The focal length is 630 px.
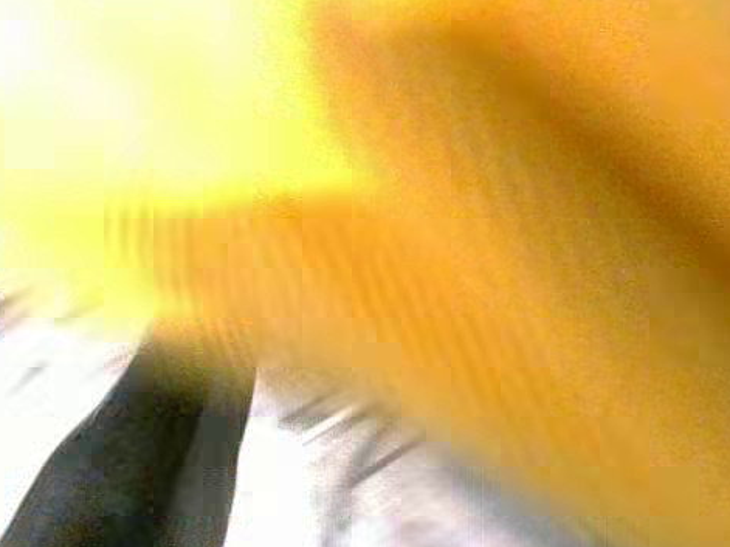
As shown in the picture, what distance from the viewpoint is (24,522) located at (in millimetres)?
54

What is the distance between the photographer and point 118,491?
0.189 feet

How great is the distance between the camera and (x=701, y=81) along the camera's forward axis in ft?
0.182

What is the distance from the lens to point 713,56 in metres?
0.055
